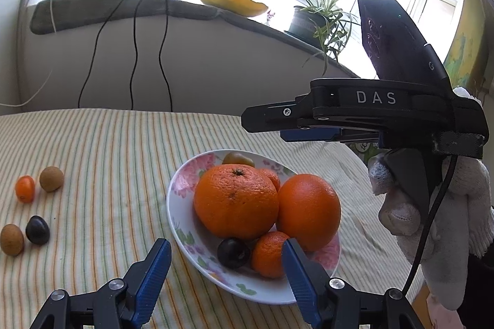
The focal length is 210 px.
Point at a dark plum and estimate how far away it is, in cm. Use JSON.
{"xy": [233, 253], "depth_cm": 15.1}
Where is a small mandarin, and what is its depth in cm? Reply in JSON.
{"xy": [267, 254], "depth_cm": 15.0}
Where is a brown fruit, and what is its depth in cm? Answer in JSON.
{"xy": [52, 179], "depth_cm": 15.7}
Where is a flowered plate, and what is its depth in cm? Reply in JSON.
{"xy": [182, 233], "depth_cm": 15.2}
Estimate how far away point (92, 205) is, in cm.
17.3
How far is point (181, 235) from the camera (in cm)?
14.9
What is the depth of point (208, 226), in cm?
16.7
